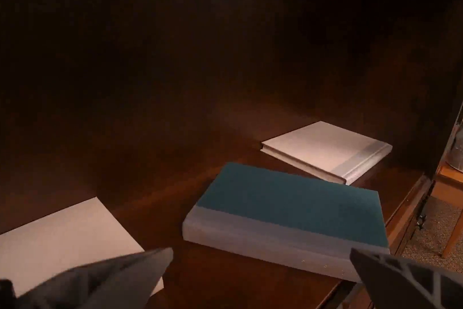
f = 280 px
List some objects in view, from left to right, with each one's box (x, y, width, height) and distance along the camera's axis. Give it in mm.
1. teal hardcover book: [183, 163, 206, 119], 336 mm
2. white book: [262, 121, 130, 64], 556 mm

